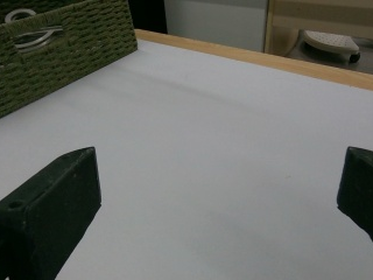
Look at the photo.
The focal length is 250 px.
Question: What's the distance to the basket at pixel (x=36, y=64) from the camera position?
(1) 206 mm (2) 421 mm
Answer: 2

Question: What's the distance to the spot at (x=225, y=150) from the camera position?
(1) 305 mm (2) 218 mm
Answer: 1

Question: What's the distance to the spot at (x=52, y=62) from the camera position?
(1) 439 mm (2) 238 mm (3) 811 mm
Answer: 1

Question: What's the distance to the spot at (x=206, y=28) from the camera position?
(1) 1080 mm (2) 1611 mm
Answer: 2

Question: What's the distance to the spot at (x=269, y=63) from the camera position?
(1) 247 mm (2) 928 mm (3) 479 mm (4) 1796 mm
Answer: 3

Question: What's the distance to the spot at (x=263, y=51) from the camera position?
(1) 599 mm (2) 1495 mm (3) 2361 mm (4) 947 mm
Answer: 2

